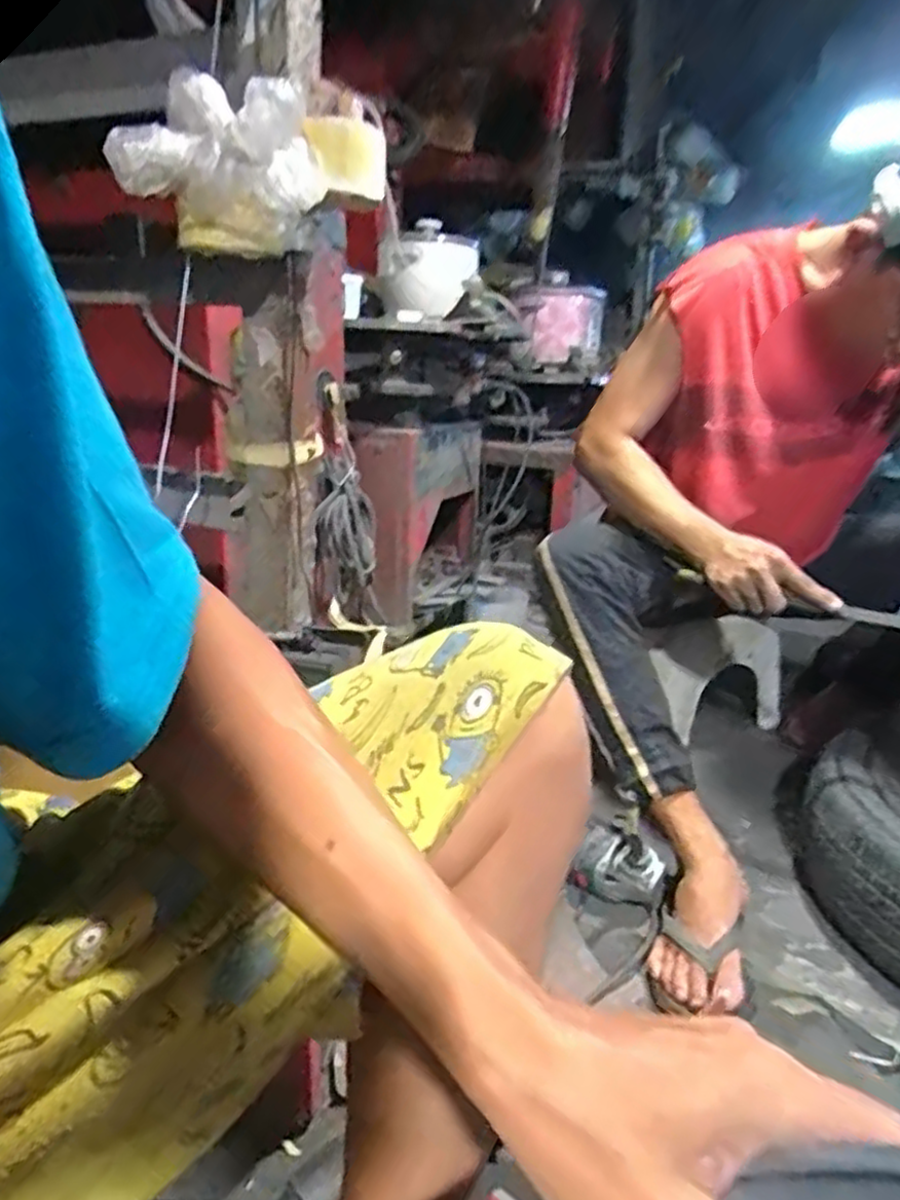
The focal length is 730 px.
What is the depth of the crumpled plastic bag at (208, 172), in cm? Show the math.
Opposite edges: (107, 163), (317, 163)
Real span: about 16.3 cm
Span in the image = 317 - 107 = 210 px
Depth = focal length * real span / span in the image = 730 * 16.3 / 210 = 56.7 cm
